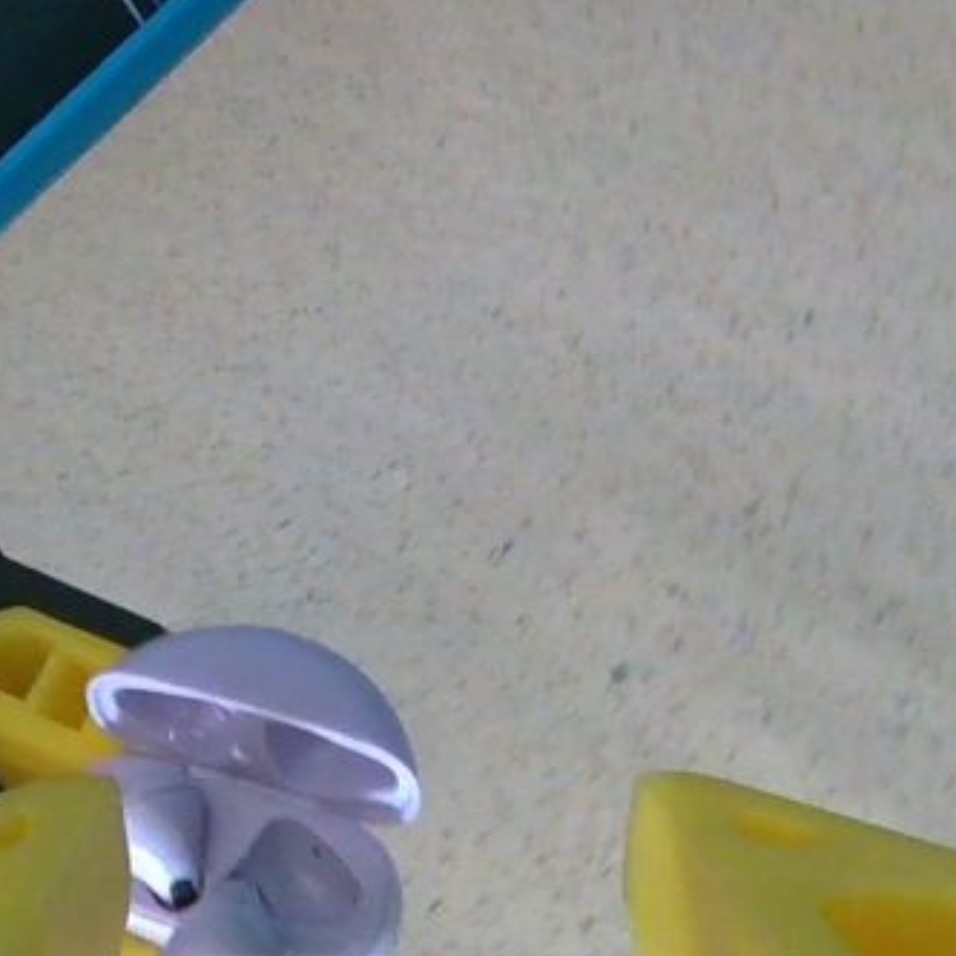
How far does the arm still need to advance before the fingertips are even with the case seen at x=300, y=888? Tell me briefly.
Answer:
Approx. 3.5 centimetres.
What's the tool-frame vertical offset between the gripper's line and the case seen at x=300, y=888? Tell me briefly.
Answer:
About 4.8 centimetres down.
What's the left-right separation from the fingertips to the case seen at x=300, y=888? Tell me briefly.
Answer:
Roughly 0.9 centimetres left for the case seen at x=300, y=888.
